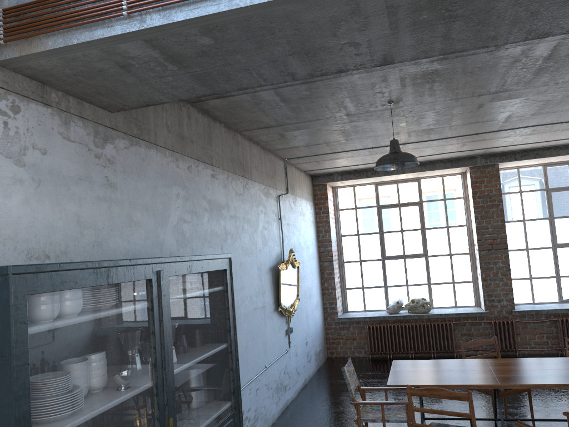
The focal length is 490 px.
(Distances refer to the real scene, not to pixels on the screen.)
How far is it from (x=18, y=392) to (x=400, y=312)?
30.7 feet

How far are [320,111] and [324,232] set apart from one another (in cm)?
508

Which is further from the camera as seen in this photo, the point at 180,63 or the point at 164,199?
the point at 164,199

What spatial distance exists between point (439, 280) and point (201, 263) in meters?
8.13

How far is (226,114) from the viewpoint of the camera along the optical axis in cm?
564

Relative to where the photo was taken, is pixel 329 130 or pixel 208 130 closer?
pixel 208 130

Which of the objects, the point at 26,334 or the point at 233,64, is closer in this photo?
the point at 26,334

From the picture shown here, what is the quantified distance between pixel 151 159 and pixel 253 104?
155 centimetres

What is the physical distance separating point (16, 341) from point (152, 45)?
1.61m

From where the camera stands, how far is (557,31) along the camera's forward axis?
113 inches

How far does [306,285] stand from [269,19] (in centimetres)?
720

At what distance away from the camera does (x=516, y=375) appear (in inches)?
191

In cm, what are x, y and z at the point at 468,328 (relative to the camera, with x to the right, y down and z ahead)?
(363, 228, 973)

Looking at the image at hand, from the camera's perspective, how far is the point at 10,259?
270 centimetres

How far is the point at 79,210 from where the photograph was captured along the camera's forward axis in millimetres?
3283

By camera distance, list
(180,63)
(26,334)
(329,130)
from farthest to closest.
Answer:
(329,130) > (180,63) > (26,334)

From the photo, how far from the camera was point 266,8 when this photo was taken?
2.34 metres

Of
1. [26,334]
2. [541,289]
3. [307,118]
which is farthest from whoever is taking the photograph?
[541,289]

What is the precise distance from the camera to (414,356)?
9.96m

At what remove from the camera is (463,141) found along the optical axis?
27.1ft

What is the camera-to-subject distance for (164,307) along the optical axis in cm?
305

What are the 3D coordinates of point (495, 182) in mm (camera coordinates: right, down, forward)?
(4173, -610, 9752)

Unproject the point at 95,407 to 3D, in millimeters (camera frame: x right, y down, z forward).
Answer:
(-922, 949, 2408)
